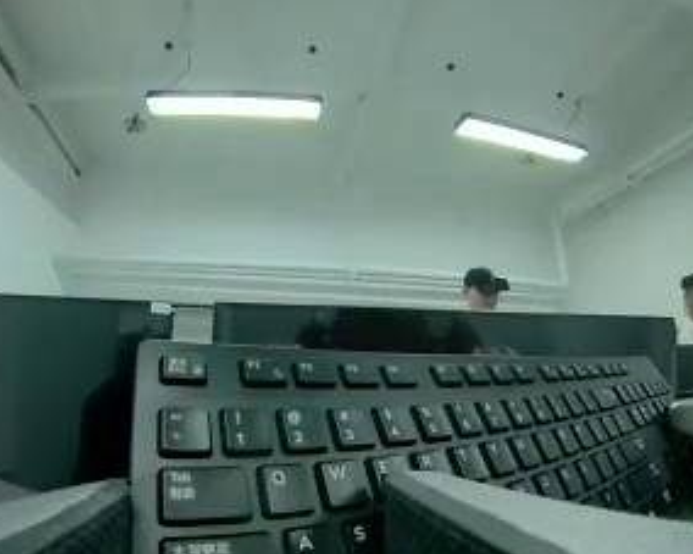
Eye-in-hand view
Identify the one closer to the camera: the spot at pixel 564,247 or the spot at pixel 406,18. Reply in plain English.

The spot at pixel 406,18 is the nearer one.

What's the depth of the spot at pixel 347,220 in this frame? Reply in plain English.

Looks like 3.78 m.

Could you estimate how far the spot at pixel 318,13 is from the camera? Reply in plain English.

2.28 m, roughly.

